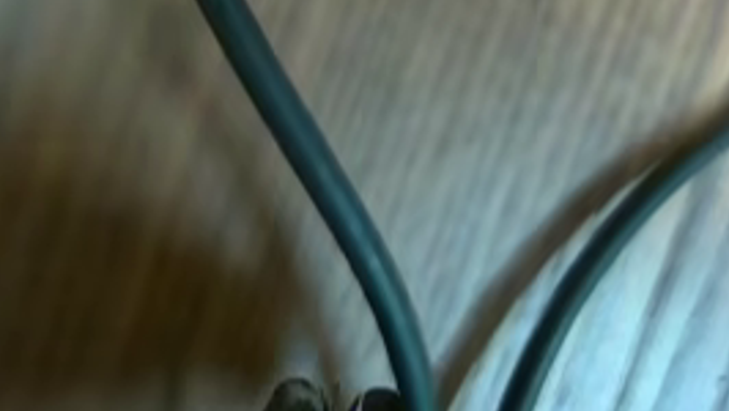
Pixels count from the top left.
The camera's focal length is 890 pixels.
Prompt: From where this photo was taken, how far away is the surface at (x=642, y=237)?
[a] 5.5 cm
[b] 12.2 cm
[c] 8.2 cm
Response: [b] 12.2 cm

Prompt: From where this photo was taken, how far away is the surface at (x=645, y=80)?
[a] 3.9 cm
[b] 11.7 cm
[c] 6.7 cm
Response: [b] 11.7 cm

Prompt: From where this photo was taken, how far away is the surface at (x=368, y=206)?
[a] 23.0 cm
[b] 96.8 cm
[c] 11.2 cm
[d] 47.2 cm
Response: [c] 11.2 cm

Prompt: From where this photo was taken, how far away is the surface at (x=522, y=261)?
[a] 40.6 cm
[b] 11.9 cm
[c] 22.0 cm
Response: [b] 11.9 cm

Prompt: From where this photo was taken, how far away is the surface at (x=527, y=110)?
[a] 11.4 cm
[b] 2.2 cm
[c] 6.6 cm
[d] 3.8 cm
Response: [a] 11.4 cm

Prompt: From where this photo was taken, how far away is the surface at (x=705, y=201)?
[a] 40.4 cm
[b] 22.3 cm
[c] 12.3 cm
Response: [c] 12.3 cm

